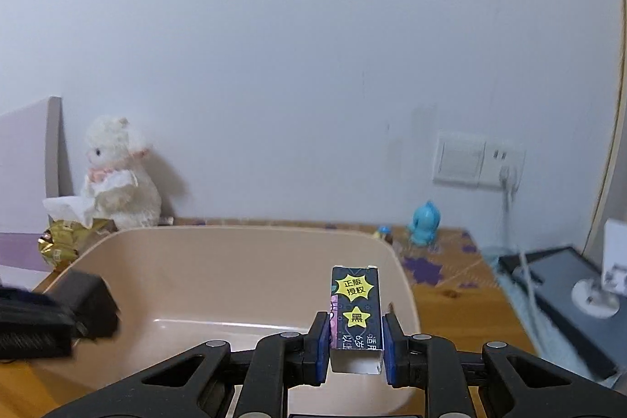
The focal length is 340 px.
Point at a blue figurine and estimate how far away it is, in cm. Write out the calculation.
Position in the image: (423, 226)
Opposite edges: (418, 247), (429, 201)
Size in pixels = √((429 − 418)² + (247 − 201)²) = 47 px
Actual size ≈ 7.7 cm
Distance = focal length × actual size ÷ size in pixels = 340 × 7.7 ÷ 47 = 55.7 cm
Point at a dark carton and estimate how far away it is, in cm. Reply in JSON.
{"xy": [357, 310], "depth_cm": 13.4}
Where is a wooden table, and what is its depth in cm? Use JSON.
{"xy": [455, 301], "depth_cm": 42.2}
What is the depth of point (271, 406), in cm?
6.2
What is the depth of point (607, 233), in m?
0.428
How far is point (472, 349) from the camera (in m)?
0.345
